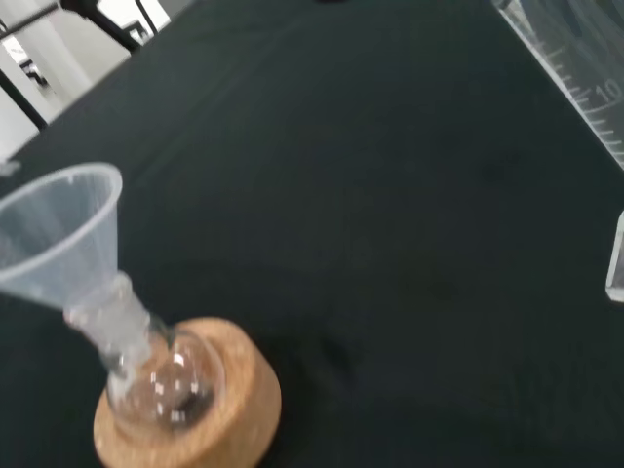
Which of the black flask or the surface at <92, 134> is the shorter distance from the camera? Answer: not visible
